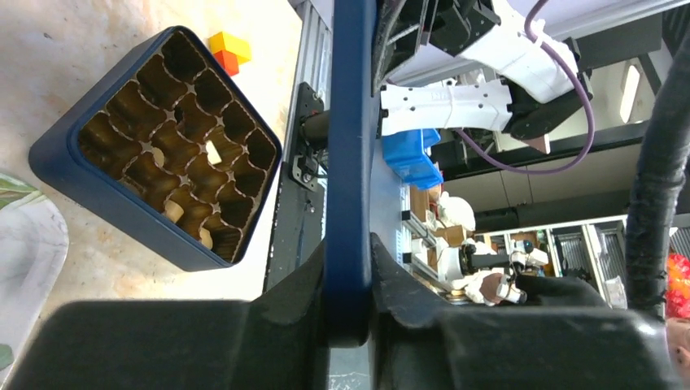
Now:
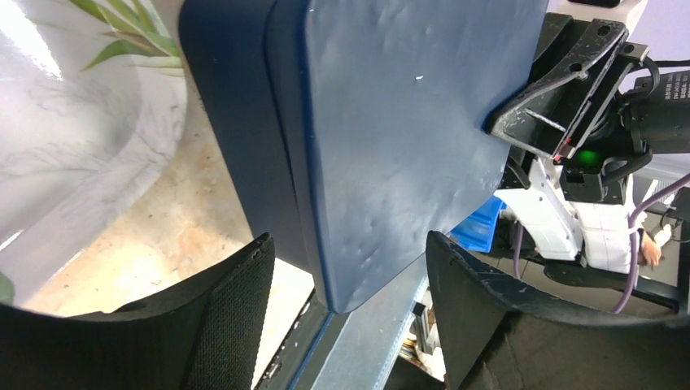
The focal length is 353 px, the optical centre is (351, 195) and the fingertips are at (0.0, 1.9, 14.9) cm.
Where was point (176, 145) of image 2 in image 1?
[67, 236]
